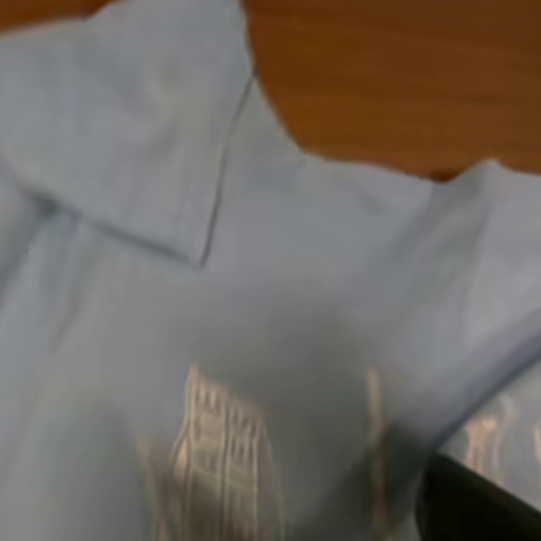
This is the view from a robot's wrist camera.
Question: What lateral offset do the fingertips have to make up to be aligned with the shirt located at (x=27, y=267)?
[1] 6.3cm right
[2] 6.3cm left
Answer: [2] 6.3cm left

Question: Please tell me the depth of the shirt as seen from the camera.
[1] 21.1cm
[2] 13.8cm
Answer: [1] 21.1cm

